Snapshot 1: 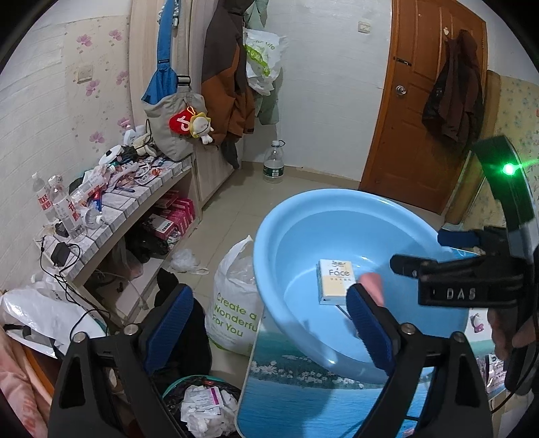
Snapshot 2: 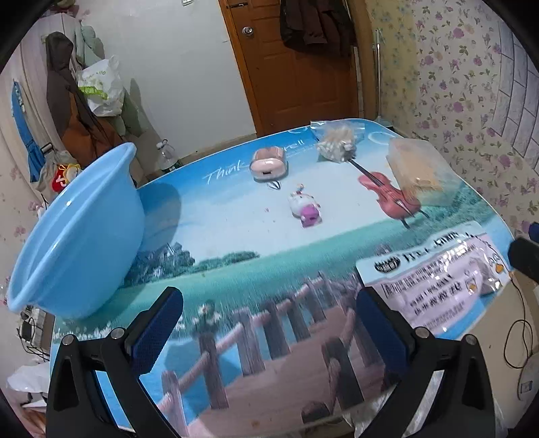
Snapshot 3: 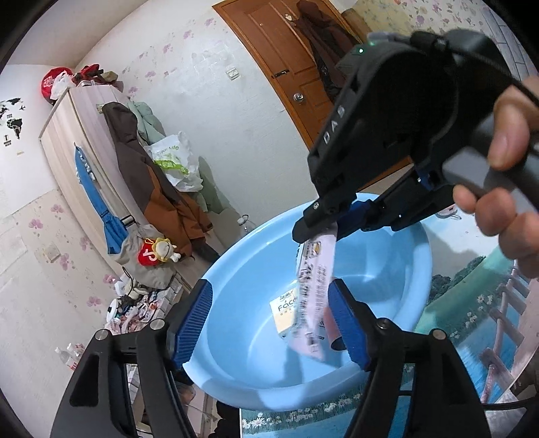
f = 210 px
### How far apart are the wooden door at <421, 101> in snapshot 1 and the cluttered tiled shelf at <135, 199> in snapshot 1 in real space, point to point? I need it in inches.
71.8 in

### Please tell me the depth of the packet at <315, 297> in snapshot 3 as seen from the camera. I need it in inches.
5.2 in

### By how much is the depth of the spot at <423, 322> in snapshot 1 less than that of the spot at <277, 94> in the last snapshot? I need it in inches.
44.0 in

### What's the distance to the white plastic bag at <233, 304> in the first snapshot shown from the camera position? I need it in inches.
23.1 in

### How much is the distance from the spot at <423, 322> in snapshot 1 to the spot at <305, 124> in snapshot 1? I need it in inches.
59.5 in

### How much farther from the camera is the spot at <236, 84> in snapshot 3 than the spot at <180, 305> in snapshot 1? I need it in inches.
46.0 in

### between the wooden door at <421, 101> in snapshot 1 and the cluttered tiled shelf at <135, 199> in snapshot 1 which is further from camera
The wooden door

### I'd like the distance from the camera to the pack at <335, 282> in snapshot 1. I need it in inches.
9.9 in

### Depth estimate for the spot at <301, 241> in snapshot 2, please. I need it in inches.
6.6 in

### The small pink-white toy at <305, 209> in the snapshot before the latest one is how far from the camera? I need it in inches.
6.7 in

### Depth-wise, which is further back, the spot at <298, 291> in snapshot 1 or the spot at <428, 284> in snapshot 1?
The spot at <298, 291> in snapshot 1

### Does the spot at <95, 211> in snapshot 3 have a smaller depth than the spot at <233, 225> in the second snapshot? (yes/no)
No

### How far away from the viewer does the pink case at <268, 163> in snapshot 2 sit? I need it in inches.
8.6 in

